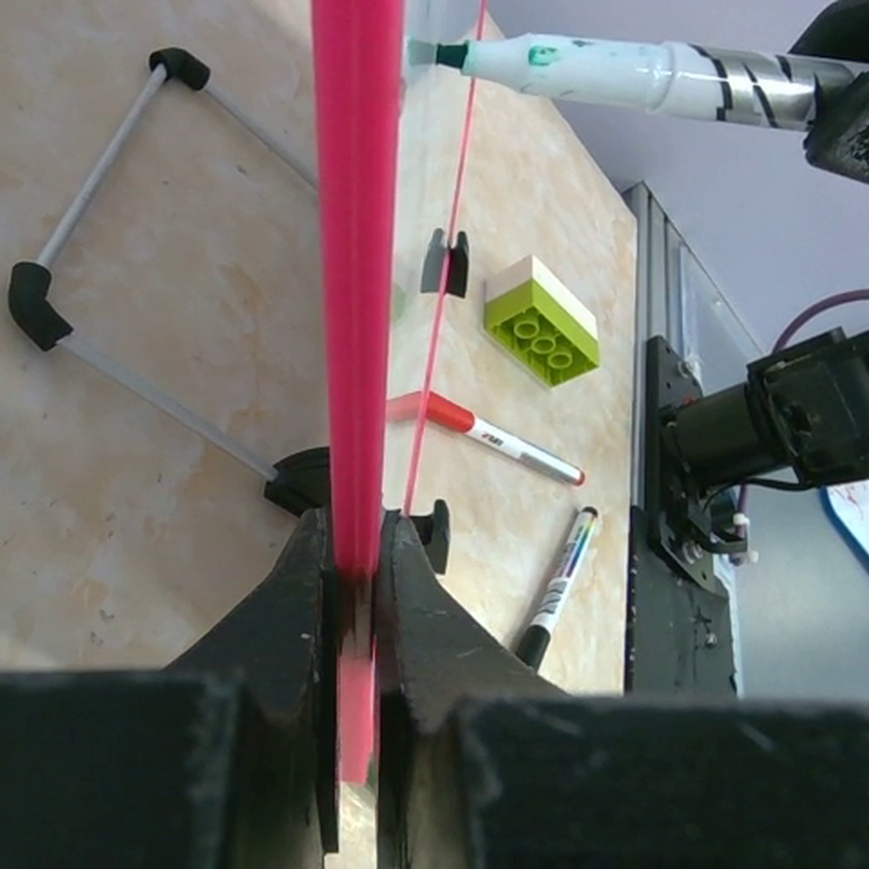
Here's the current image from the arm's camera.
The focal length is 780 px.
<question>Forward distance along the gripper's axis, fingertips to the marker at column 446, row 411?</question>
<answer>approximately 15.5 cm</answer>
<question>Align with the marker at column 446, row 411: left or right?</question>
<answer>right</answer>
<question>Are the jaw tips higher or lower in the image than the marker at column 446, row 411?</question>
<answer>lower</answer>
